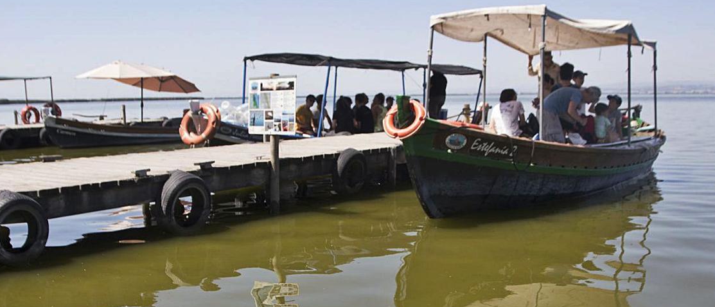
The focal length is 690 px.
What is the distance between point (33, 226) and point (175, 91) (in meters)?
17.7

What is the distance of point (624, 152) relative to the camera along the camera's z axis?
37.0 ft

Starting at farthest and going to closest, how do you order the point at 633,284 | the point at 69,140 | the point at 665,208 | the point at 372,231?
the point at 69,140 > the point at 665,208 > the point at 372,231 > the point at 633,284

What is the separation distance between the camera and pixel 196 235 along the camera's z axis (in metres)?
8.51

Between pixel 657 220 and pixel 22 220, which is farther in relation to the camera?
pixel 657 220

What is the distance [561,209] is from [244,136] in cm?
962

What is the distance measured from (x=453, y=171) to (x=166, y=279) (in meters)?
4.02

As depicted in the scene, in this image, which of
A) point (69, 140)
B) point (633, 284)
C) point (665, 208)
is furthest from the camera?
point (69, 140)

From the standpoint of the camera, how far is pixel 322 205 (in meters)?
10.8

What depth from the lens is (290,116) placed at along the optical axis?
11009 millimetres

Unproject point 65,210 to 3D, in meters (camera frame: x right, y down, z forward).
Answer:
(-3.16, 0.62, 7.42)

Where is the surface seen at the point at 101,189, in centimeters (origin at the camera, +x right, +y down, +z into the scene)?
(-290, 41, 777)

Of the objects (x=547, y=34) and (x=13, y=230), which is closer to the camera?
(x=13, y=230)

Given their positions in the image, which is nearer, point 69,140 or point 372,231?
point 372,231

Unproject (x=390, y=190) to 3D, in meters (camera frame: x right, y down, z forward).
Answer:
(0.58, 0.65, 12.37)

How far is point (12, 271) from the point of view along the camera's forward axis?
6.78 m

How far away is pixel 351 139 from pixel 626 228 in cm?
624

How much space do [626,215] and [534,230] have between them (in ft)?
6.38

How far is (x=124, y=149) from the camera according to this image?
70.9 ft

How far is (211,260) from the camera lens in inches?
291

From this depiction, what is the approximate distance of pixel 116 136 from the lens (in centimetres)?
2236

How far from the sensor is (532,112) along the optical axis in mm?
11888

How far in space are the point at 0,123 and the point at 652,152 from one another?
3362cm
